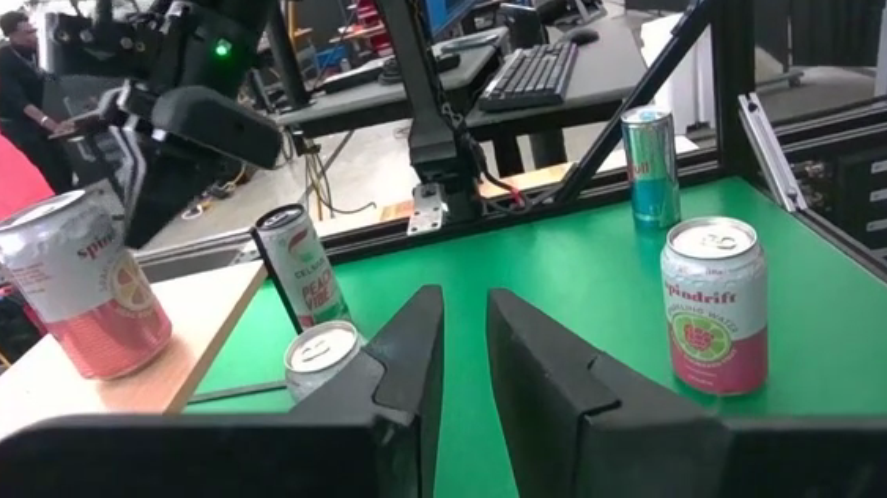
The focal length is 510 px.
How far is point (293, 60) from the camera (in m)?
1.16
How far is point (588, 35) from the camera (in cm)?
137.4
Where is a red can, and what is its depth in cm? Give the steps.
Position in the image: (70, 262)
Edges: (38, 313), (132, 259)
Size in the image = sqrt((132 - 38)^2 + (313 - 259)^2) = 108 px
Real size ≈ 6.8 cm
Depth = focal length * real size / size in the image = 510 * 6.8 / 108 = 32.1 cm
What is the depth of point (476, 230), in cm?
71.5
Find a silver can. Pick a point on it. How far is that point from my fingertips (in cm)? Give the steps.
Where the fingertips would meet: pixel (466, 308), depth ≈ 11.0 cm
Silver can: pixel (714, 263), depth ≈ 32.8 cm
Forward = object depth - fingertip depth = 32.8 - 11.0 = 21.8 cm
Right of the fingertips ≈ 18.1 cm
Down from the fingertips ≈ 1.0 cm
Distance = sqrt(forward^2 + right^2 + down^2) = sqrt(21.8^2 + 18.1^2 + 1.0^2) = 28.4 cm
